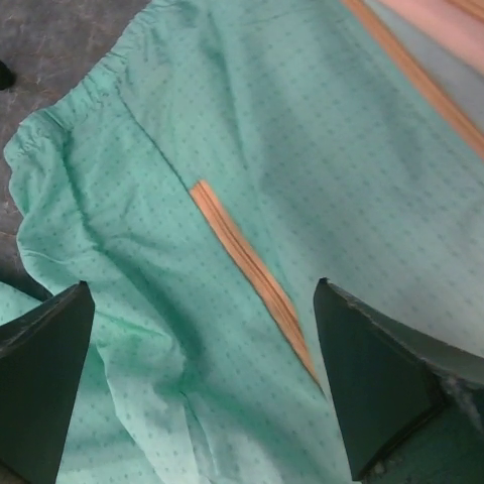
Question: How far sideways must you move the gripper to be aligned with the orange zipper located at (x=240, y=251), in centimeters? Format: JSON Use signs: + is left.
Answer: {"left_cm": -1.9}

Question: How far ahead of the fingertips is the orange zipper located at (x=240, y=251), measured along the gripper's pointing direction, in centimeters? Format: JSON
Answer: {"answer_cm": 6.0}

